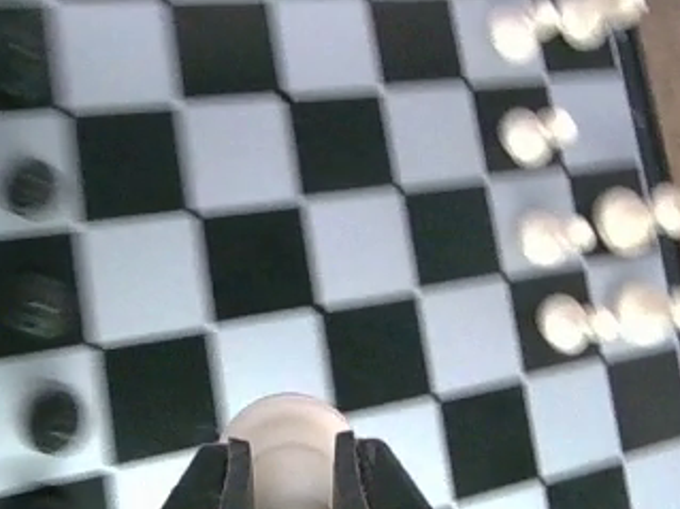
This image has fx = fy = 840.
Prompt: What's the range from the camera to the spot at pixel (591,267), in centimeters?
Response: 28.3

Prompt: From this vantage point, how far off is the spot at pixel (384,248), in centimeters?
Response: 25.3

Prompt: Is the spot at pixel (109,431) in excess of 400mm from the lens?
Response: no

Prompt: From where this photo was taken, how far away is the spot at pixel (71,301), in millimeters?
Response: 215

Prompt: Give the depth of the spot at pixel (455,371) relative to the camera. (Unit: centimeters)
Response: 25.8

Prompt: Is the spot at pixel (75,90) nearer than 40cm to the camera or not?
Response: yes

